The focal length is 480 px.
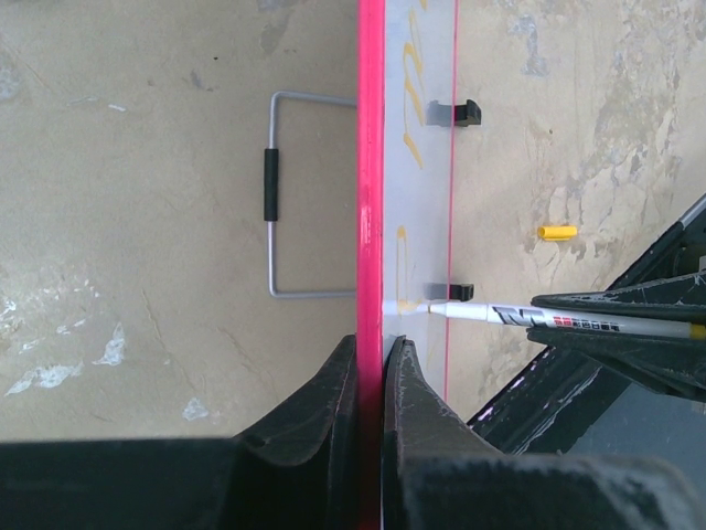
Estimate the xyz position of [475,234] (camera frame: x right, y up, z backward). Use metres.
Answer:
(0.114, 0.028, -0.427)

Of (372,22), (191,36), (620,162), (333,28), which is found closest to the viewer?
(372,22)

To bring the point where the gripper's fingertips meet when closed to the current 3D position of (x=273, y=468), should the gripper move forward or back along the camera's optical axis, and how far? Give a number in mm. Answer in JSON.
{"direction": "back", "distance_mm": 105}

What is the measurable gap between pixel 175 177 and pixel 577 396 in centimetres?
44.1

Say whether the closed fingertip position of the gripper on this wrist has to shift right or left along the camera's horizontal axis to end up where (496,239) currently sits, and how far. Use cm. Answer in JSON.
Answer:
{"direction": "right", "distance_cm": 12.9}

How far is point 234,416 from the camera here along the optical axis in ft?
1.204

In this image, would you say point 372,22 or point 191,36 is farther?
point 191,36

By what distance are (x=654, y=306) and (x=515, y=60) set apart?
312 mm

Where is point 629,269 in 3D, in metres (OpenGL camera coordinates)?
(0.312, -0.005, -0.504)

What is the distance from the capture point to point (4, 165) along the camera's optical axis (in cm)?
30.5

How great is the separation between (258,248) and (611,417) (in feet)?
1.432

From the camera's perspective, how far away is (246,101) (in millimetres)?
347

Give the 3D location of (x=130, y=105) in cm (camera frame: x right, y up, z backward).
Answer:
(-14.3, 10.4, -32.3)

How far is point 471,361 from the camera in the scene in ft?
1.446

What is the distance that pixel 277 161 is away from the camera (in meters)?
0.358

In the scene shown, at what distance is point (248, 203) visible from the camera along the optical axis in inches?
13.98

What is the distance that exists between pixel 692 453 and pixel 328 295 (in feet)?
1.815

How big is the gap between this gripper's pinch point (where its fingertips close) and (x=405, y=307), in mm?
16

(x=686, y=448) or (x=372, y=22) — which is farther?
(x=686, y=448)

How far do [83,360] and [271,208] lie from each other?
16.0 cm

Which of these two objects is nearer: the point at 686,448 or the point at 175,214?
the point at 175,214

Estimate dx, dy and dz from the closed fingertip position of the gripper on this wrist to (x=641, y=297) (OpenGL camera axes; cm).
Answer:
(11.9, 1.1, -4.8)

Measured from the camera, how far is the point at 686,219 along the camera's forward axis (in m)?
0.528

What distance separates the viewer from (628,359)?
0.654 feet

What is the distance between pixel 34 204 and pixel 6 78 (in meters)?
0.074

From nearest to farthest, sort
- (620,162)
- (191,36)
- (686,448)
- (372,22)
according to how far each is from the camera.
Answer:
(372,22) < (191,36) < (620,162) < (686,448)

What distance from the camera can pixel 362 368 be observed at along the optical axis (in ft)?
0.362
